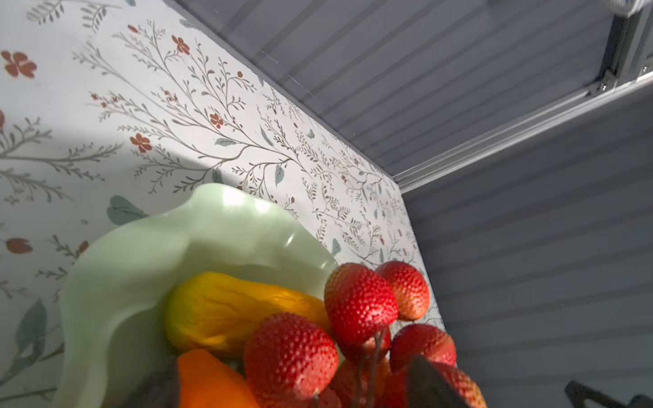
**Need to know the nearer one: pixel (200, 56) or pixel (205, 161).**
pixel (205, 161)

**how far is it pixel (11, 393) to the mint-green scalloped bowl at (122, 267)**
about 2.6 inches

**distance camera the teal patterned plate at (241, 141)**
I can't find the teal patterned plate in this picture.

